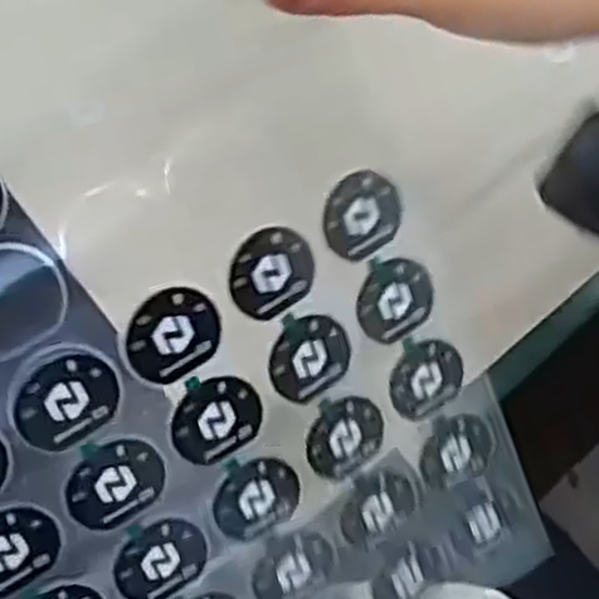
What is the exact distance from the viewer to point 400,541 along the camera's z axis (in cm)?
27.9

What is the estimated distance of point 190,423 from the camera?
0.23 meters

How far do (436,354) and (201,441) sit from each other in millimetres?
72

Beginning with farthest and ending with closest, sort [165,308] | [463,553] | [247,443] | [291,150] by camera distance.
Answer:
1. [291,150]
2. [463,553]
3. [247,443]
4. [165,308]

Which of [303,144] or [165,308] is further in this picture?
[303,144]

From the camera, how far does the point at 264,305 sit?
235mm

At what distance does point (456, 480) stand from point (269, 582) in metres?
0.06

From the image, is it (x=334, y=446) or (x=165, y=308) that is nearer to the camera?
(x=165, y=308)

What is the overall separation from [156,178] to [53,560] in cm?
18.0

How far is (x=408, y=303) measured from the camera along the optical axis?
0.839ft

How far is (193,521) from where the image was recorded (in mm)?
246

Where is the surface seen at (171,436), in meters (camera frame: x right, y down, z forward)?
(-0.032, 0.034, 0.234)

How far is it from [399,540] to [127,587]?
81 millimetres

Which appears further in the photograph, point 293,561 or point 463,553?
point 463,553

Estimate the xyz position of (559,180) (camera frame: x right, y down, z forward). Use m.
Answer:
(0.070, -0.032, 0.248)

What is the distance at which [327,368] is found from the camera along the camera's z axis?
0.25m

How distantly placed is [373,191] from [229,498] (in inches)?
3.50

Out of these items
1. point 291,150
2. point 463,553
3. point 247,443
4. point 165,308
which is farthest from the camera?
point 291,150

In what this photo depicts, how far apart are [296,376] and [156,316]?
0.04 m

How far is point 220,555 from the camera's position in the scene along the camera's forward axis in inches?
9.95

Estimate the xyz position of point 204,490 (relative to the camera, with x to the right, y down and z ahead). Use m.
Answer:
(-0.025, 0.049, 0.244)

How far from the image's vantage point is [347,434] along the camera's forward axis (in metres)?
0.26

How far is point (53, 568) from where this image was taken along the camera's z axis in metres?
0.23
